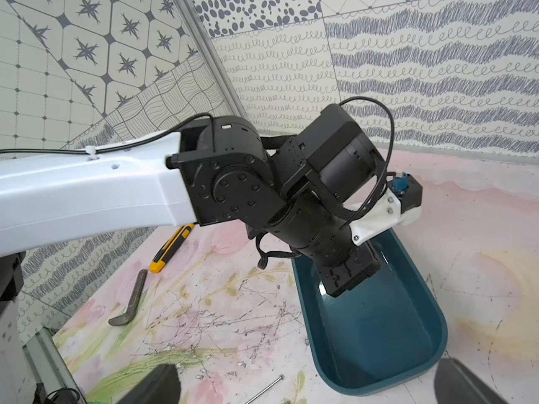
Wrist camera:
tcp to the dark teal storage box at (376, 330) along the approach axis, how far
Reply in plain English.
Around 23 centimeters to go.
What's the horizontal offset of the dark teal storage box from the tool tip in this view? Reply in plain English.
Roughly 10 centimeters right.
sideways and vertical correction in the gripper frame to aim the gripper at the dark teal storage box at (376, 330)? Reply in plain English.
Go 10 centimeters right and 23 centimeters down.
